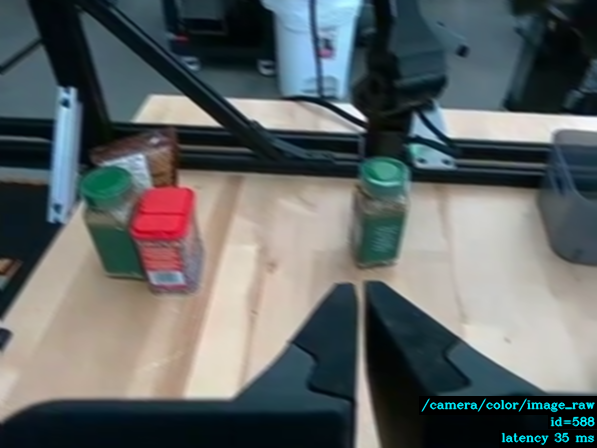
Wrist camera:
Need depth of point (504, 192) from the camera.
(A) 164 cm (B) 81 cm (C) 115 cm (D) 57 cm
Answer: (D) 57 cm
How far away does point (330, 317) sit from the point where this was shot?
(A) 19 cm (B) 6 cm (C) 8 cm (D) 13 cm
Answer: (C) 8 cm
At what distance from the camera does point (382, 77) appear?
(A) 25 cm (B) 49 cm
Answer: (B) 49 cm
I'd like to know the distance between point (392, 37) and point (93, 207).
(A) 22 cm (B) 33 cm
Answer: (B) 33 cm
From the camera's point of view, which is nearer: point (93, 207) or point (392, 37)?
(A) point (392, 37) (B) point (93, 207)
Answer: (B) point (93, 207)
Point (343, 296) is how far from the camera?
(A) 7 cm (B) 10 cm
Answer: (B) 10 cm
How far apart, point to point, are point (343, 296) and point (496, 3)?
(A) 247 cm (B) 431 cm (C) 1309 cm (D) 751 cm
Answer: (B) 431 cm
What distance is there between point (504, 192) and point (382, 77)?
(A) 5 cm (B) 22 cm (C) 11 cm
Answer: (B) 22 cm
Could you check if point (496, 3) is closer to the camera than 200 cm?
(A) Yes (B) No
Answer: (B) No
